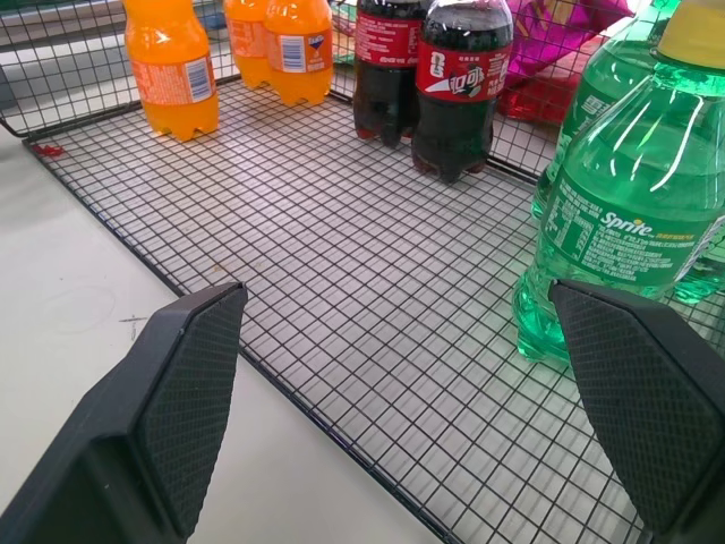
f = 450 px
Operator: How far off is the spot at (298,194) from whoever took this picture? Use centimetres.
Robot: About 34.9 cm.
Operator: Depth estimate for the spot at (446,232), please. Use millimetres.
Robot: About 322 mm.
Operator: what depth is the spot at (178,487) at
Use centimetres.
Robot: About 6.5 cm.
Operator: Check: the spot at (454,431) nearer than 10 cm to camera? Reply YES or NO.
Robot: NO.
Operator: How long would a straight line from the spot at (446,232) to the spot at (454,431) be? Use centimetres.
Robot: About 15.4 cm.
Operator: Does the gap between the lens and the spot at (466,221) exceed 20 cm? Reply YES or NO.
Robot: YES.
